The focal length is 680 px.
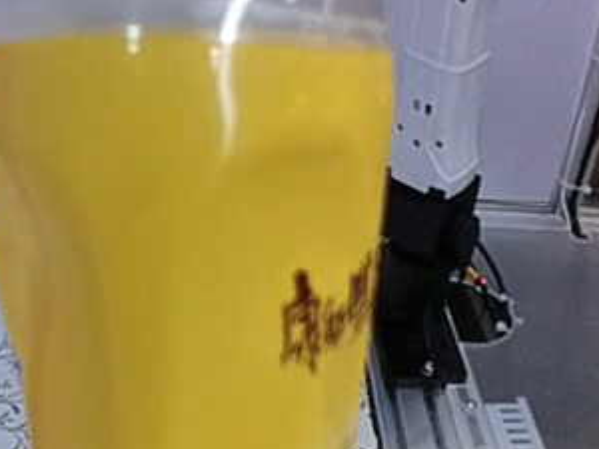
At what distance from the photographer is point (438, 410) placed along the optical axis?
1.692ft

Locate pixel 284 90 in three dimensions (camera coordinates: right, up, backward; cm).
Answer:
(-0.1, 0.9, -4.6)

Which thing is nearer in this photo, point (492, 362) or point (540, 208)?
point (492, 362)

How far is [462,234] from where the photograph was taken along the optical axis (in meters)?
0.524

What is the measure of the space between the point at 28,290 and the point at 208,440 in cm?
1.7

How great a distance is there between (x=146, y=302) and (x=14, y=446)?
0.451 metres

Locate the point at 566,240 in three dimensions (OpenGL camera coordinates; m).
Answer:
(0.317, -0.023, -0.770)

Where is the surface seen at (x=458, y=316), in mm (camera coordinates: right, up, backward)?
(146, -85, -613)

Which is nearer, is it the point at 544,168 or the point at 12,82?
the point at 12,82

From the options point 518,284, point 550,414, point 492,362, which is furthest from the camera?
point 518,284

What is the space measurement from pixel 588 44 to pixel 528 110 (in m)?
0.105

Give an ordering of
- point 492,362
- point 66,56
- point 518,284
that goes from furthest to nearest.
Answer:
1. point 518,284
2. point 492,362
3. point 66,56

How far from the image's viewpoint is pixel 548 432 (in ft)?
1.659

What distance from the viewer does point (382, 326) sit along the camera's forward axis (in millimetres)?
583

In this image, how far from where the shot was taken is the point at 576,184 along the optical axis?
0.800m

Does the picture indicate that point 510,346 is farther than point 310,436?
Yes

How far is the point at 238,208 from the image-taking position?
45 millimetres

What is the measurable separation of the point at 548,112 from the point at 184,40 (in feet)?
2.573

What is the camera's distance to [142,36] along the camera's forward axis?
42 mm

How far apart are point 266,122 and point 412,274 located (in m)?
0.528

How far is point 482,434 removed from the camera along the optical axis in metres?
0.497

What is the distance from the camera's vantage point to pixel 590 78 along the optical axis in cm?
73.1
